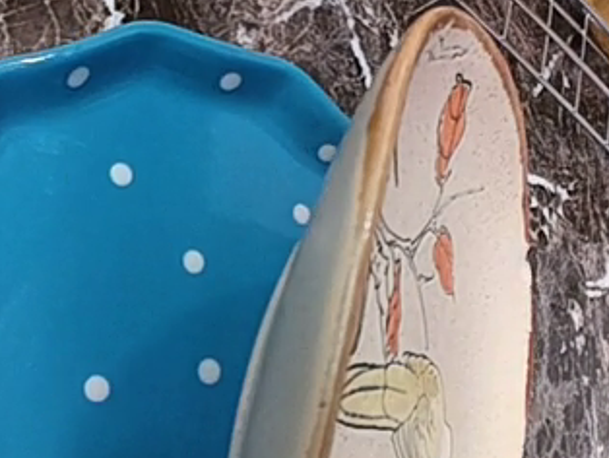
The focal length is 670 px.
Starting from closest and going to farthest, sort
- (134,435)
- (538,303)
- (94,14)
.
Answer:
(134,435) → (94,14) → (538,303)

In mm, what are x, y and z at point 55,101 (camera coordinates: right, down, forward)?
(-66, -34, 167)

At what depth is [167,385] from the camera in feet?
0.57

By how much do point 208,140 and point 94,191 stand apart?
41mm

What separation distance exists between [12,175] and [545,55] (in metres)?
0.32

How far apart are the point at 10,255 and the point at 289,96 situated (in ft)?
0.33

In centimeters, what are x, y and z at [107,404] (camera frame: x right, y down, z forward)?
(-5.1, 4.6, 16.4)

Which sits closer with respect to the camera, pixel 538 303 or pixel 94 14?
pixel 94 14

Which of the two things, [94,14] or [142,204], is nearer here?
[142,204]

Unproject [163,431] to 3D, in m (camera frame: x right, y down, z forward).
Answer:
(-0.037, 0.055, 0.171)

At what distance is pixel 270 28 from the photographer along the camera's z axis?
0.878 feet

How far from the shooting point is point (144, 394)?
171mm

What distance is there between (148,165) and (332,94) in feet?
0.37

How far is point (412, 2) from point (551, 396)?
0.679 feet

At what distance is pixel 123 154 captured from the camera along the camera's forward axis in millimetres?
181

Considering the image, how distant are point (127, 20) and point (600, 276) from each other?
11.07 inches

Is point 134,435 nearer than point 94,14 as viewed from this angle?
Yes

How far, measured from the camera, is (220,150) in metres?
0.20

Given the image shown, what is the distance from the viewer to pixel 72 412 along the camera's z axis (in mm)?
158

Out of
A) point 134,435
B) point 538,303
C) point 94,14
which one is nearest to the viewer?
point 134,435

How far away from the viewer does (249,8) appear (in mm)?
264

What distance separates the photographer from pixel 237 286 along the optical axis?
0.20 meters

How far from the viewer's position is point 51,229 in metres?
0.17
